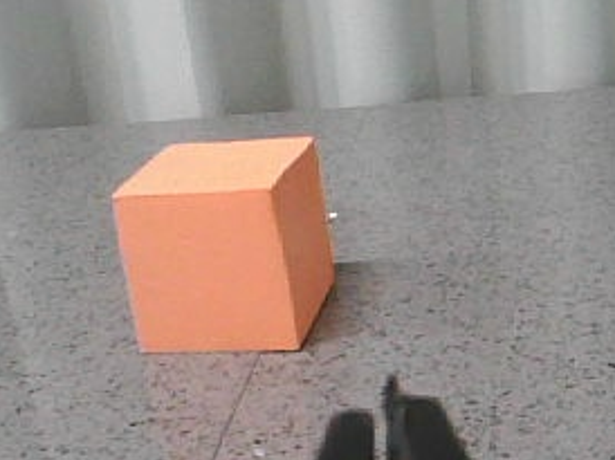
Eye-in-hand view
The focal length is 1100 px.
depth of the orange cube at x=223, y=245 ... 0.388 m
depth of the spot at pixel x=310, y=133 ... 0.665 m
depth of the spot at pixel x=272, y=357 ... 0.396 m
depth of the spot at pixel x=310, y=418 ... 0.352 m
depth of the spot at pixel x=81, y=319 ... 0.448 m
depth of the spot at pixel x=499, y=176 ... 0.545 m
